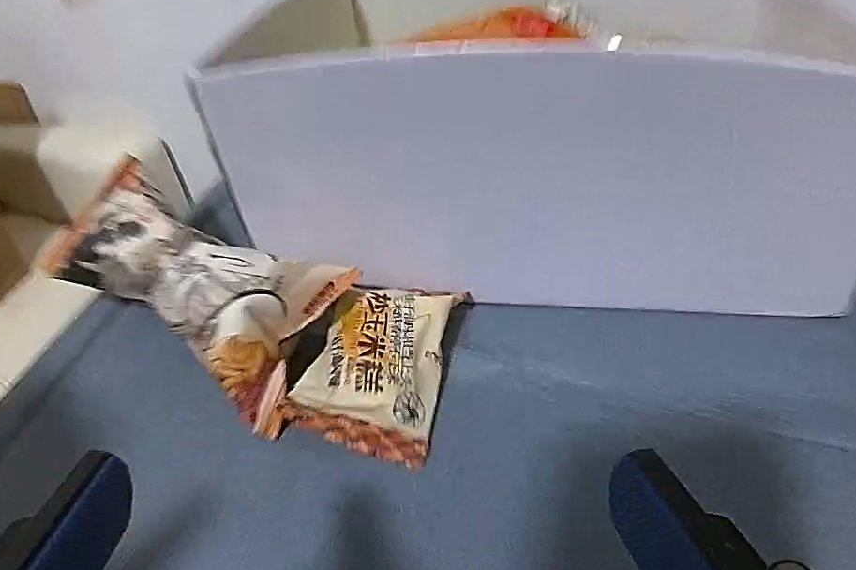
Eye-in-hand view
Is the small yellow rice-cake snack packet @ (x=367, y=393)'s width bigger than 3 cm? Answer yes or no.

yes

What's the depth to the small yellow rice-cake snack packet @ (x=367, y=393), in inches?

I'd estimate 8.3 in.

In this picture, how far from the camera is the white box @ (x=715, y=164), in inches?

It's roughly 6.8 in from the lens.

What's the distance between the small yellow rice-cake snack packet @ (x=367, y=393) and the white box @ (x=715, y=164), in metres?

roughly 0.153 m

